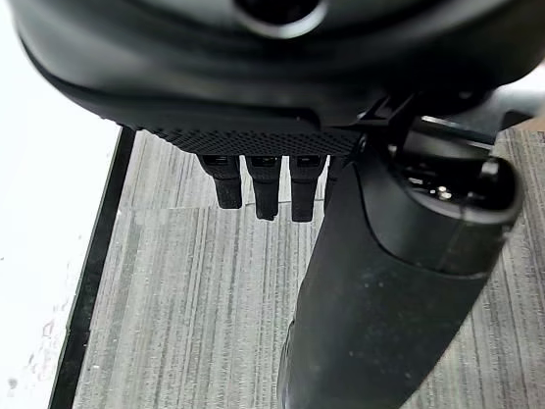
Query: Please report the distance between the lens and the point at (296, 395). Reply in plain English.
Result: The camera is separated from the point at (296, 395) by 9.4 cm.
Query: Please report the distance between the lens and the point at (328, 400). Reply in plain English.
Result: The camera is separated from the point at (328, 400) by 8.4 cm.
Query: Please report the distance between the lens and the point at (504, 84). Reply in plain English.
Result: The camera is separated from the point at (504, 84) by 5.4 cm.
Query: Please report the distance between the lens and the point at (305, 312). Reply in plain English.
Result: The camera is separated from the point at (305, 312) by 8.6 cm.
